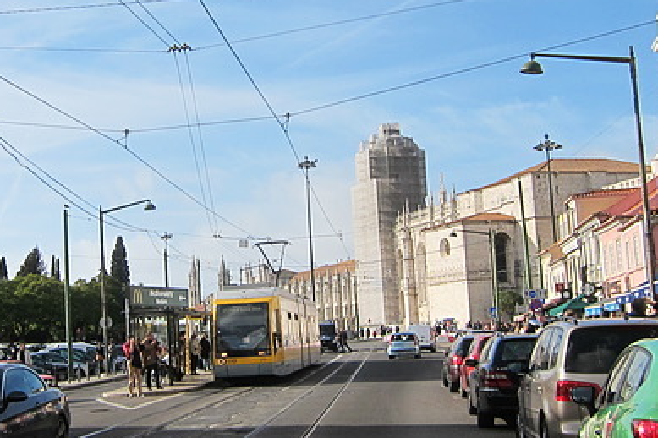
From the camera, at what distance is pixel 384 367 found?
160 feet

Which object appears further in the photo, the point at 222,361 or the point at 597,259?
the point at 597,259

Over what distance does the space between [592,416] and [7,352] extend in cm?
3811

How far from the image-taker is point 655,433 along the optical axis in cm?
647

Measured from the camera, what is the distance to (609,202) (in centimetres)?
6778

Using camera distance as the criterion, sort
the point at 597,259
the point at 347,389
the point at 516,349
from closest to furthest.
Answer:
the point at 516,349 → the point at 347,389 → the point at 597,259

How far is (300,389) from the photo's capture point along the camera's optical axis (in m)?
31.4

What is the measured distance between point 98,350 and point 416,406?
1398 inches

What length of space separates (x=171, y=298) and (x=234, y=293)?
13429mm

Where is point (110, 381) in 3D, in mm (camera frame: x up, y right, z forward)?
(-6917, -9306, 44122)

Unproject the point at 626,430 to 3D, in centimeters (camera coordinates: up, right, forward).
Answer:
(-134, 188, 682)

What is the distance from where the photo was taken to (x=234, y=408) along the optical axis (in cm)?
2382

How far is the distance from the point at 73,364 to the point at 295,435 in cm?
3249

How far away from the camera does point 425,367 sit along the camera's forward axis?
155ft

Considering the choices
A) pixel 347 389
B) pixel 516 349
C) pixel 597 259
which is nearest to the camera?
pixel 516 349

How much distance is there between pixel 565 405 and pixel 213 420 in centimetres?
1068

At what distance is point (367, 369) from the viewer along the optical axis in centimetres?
4655

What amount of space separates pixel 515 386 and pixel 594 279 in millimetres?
42928

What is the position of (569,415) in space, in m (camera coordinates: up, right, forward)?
(-2.03, 2.47, 11.10)

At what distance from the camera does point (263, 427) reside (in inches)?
732

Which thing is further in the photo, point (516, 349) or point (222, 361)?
point (222, 361)

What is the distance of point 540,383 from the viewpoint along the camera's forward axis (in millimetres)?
12160
